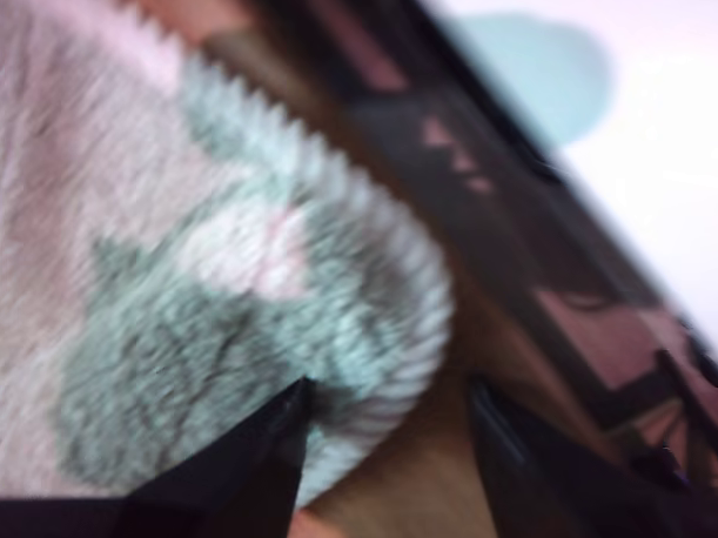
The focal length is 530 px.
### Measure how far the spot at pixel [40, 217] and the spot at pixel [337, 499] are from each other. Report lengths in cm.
I'd say 11.4cm.

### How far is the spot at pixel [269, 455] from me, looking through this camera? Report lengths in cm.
The depth is 9.9cm.

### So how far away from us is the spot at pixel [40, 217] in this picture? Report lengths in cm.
14.7cm.

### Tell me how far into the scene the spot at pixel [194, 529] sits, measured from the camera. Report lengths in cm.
That's 7.2cm.

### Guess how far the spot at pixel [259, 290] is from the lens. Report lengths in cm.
Maybe 13.2cm.

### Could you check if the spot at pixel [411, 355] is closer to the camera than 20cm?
Yes.

